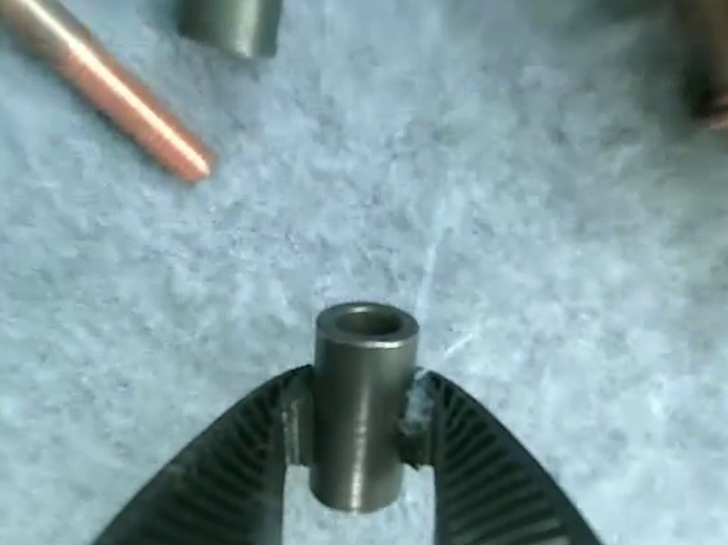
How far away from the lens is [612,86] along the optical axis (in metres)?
0.121

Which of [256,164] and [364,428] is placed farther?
[256,164]

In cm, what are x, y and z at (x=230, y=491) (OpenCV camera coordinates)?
(-1.9, 3.1, 9.0)

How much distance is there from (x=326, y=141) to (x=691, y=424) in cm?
11.1

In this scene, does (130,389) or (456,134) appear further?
(130,389)

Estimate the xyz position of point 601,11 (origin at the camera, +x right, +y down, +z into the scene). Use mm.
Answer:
(45, -49, 116)

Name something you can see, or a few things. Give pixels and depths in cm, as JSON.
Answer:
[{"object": "sleeve", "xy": [364, 402], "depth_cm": 10.8}]

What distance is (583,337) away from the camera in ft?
0.467

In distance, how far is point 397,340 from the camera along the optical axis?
106mm

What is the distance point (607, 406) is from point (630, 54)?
81mm

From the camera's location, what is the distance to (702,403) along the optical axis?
14.8 cm

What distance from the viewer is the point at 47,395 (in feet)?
0.500

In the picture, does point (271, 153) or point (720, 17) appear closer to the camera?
point (720, 17)

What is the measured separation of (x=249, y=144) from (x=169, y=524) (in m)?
0.074

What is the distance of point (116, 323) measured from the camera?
0.145m

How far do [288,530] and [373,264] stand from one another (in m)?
0.077

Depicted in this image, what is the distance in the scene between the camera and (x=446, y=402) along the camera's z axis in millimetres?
113

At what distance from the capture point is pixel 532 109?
0.405 ft
